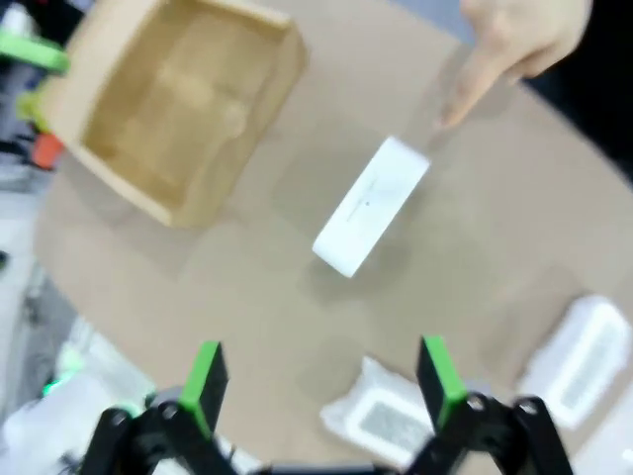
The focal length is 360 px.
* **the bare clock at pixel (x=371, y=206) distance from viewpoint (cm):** 32
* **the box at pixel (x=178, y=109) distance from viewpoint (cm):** 42
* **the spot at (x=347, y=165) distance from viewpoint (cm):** 40
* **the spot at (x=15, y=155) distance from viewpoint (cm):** 146
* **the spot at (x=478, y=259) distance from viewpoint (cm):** 38
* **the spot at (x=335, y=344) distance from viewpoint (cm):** 41
